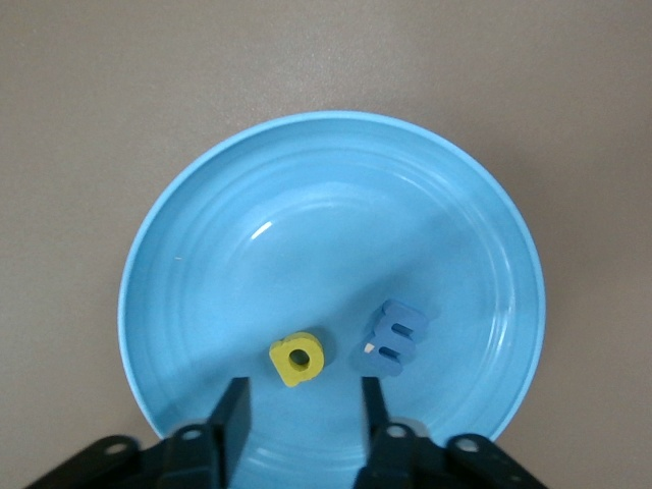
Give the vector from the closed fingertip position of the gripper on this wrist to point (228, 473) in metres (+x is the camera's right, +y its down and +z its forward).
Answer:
(-0.022, 0.011, -0.037)

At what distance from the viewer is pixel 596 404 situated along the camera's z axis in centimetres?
22.6

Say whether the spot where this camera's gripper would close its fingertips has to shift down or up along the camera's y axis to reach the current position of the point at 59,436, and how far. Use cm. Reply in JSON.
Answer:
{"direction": "down", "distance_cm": 4.0}

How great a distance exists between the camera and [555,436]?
228 mm

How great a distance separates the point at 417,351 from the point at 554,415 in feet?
0.316

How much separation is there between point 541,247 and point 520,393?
76 mm

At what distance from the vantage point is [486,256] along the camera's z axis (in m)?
0.190

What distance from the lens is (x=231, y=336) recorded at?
201mm

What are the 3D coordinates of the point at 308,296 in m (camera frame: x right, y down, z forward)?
(-0.011, 0.024, 0.200)

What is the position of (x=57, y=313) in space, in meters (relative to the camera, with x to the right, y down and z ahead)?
(-0.140, 0.033, 0.201)

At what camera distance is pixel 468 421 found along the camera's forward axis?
0.659 ft

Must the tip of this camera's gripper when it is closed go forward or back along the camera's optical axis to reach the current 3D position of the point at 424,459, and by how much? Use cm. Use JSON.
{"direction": "back", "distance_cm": 5.6}

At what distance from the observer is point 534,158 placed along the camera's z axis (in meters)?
0.200

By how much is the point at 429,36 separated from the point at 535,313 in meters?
0.141

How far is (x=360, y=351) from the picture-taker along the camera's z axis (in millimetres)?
205

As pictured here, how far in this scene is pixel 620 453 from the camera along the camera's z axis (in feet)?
0.763

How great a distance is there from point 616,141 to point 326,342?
18.2cm

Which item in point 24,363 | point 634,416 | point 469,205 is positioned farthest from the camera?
point 634,416

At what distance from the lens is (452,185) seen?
18.1cm

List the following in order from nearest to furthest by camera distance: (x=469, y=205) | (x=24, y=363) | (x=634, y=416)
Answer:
(x=469, y=205) → (x=24, y=363) → (x=634, y=416)

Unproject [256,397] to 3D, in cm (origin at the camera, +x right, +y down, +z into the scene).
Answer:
(-3.8, 7.8, 20.6)

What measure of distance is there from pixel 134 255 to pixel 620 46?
9.91 inches

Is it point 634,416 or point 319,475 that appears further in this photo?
point 634,416

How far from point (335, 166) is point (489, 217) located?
75mm

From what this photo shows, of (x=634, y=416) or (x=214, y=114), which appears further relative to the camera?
(x=634, y=416)

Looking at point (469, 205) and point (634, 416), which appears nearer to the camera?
point (469, 205)

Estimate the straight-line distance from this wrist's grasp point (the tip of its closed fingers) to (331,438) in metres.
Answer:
0.061
